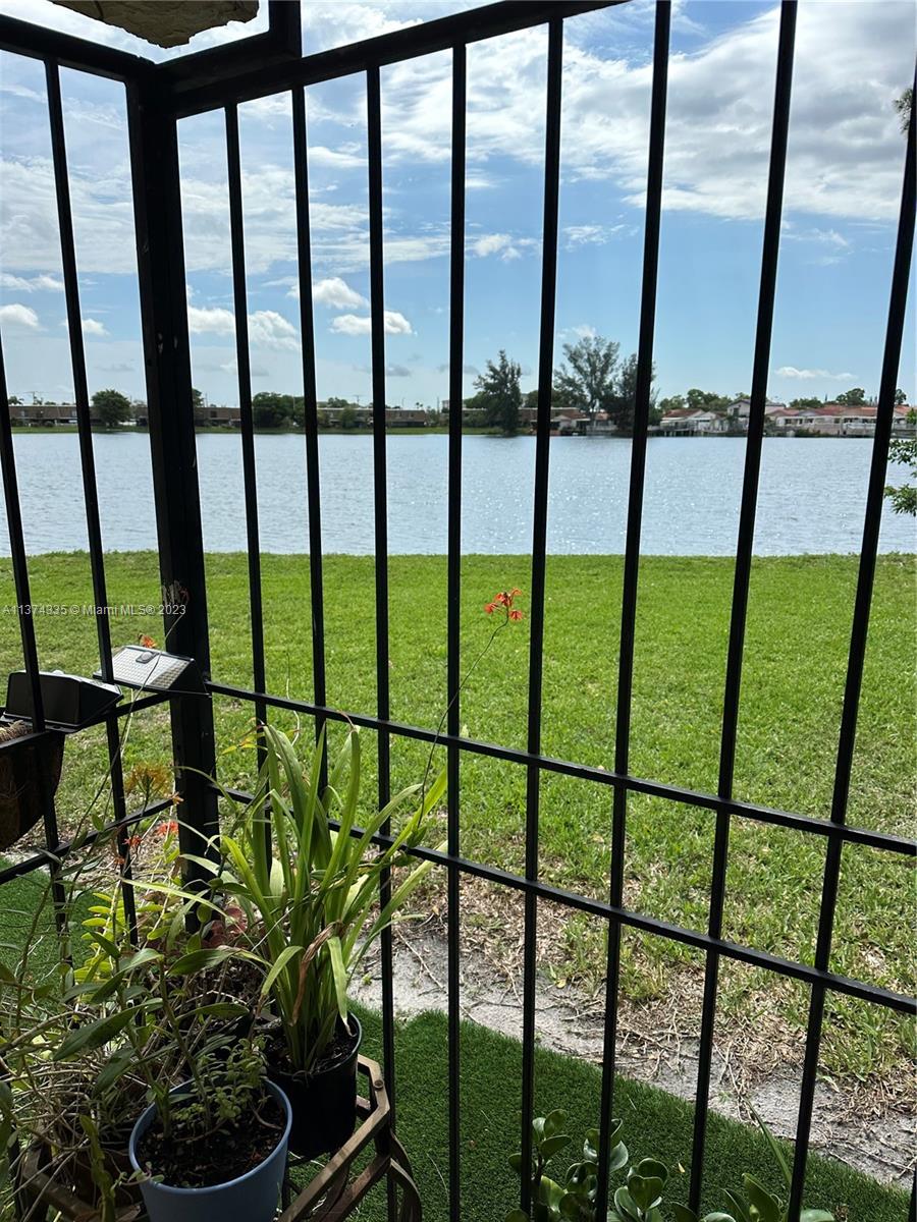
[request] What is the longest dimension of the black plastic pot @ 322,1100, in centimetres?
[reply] Approximately 23cm.
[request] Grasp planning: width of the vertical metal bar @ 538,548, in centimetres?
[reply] Approximately 2cm.
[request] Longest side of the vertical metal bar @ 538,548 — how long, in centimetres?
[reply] Approximately 175cm.
